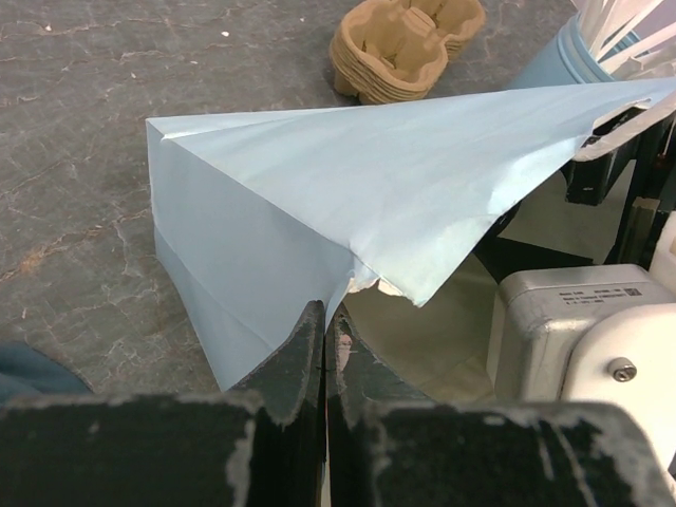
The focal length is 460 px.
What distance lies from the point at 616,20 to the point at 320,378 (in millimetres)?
463

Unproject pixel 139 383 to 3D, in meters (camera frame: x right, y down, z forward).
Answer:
(-0.137, 0.090, 0.312)

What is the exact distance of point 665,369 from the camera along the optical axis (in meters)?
0.104

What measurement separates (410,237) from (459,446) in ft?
0.342

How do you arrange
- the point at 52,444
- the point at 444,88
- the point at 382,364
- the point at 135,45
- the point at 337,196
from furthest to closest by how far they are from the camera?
the point at 444,88 → the point at 135,45 → the point at 337,196 → the point at 382,364 → the point at 52,444

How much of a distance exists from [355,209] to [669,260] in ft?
0.292

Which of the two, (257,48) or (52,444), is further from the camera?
(257,48)

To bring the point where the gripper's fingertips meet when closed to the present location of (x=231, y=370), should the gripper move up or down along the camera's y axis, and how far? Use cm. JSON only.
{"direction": "down", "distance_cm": 3.7}

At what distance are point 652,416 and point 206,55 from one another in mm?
459

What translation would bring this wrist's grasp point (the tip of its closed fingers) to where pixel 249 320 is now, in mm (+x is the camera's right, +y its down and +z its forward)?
(-34, 10, 48)

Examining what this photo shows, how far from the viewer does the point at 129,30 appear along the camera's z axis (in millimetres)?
424

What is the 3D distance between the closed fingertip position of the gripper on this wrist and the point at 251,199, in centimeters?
6.3

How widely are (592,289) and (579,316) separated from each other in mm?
14

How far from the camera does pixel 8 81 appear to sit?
36.1 cm

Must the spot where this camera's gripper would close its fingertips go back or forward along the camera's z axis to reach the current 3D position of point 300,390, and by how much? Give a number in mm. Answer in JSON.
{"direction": "back", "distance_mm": 69}

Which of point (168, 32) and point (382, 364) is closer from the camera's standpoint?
point (382, 364)

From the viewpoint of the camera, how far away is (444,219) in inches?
5.25

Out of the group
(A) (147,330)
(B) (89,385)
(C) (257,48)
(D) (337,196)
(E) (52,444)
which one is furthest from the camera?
(C) (257,48)

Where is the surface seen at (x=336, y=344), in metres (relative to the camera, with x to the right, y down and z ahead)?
(0.000, 0.021, 0.106)

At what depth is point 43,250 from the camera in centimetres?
32.2

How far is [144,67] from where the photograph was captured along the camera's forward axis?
414 millimetres

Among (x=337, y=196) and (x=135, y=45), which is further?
(x=135, y=45)

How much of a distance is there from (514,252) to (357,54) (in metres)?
0.257

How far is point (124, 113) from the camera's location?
388 millimetres

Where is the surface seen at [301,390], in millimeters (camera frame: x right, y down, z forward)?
(-6, 24, 80)

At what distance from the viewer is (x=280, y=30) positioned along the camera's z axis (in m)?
0.497

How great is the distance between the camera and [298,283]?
163 millimetres
